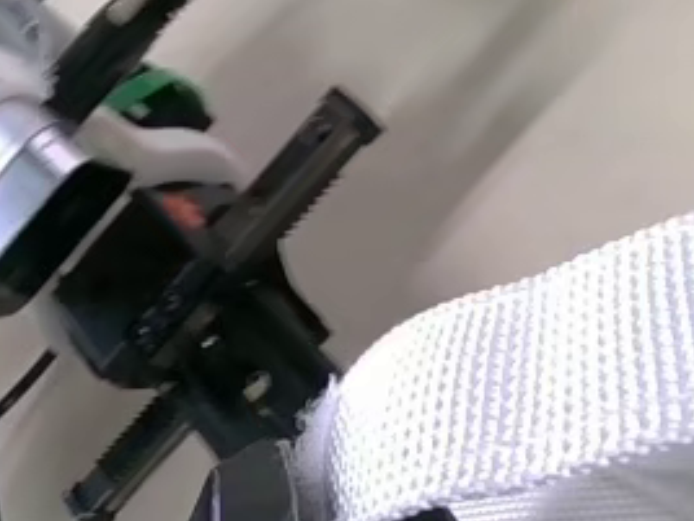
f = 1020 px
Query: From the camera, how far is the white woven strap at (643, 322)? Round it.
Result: It's 7 centimeters away.
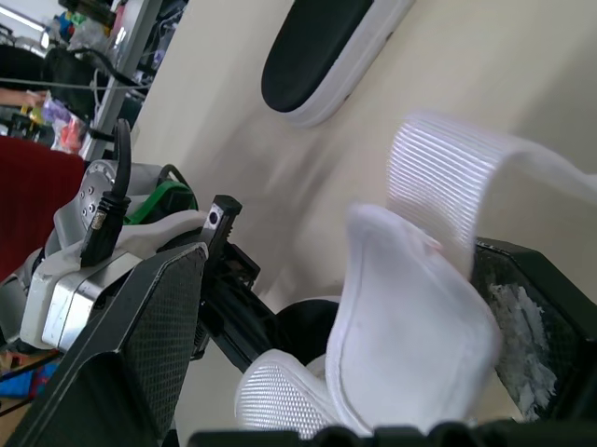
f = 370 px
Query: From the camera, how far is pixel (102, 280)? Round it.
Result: It's 16 centimeters away.
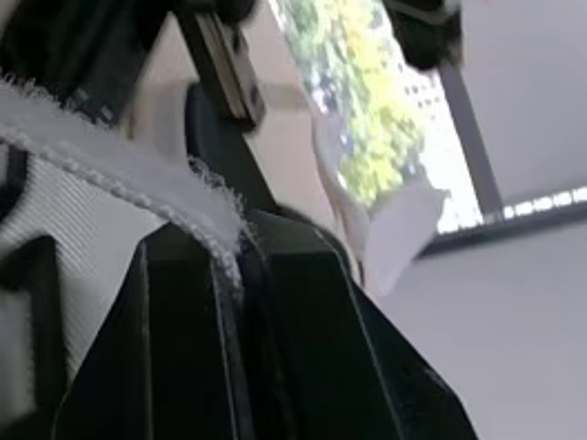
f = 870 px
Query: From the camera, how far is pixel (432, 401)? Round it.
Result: It's 7 centimeters away.
